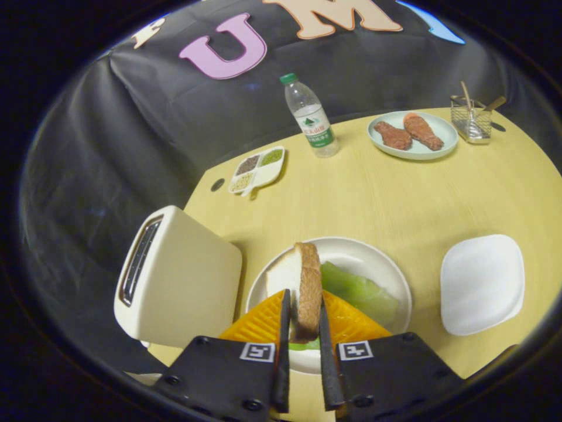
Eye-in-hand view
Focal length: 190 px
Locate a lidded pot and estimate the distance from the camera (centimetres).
not in the image
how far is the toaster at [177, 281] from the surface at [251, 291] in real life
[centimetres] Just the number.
9.7
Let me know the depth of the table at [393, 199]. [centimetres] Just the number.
25.9
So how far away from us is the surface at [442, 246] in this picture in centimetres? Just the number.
17.5
